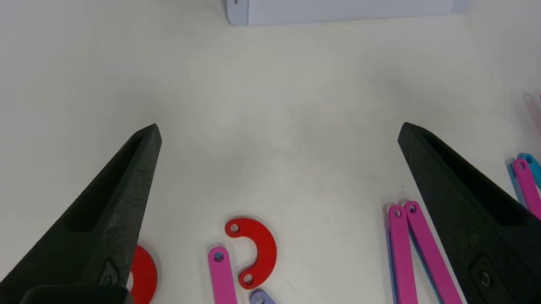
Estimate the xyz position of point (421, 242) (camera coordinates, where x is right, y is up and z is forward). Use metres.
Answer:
(0.162, -0.098, 0.339)

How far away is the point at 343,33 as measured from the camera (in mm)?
401

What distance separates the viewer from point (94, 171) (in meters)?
0.296

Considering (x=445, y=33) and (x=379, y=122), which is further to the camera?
(x=445, y=33)

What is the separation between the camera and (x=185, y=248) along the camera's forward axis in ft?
0.977

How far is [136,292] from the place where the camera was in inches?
10.75

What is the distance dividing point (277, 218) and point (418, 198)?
0.559 ft

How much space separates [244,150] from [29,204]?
0.212 meters

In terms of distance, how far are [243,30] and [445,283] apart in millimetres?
364

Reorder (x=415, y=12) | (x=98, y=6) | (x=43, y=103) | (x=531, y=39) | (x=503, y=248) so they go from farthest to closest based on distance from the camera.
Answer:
(x=531, y=39)
(x=415, y=12)
(x=98, y=6)
(x=43, y=103)
(x=503, y=248)

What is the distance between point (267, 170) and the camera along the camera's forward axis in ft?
1.096

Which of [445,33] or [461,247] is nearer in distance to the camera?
[461,247]

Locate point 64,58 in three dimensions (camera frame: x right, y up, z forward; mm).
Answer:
(-224, 101, 319)

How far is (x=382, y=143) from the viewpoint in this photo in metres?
0.372

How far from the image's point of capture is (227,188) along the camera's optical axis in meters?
0.320

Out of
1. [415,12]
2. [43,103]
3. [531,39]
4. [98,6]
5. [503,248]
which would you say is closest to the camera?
[503,248]

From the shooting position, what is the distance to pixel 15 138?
11.39 inches

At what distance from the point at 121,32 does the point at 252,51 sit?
0.498 feet

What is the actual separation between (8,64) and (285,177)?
0.316 meters

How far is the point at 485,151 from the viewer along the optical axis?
0.403 metres

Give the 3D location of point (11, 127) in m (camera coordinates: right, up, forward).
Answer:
(-0.257, 0.025, 0.291)

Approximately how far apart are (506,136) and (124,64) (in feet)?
1.600

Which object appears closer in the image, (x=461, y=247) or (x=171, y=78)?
(x=461, y=247)
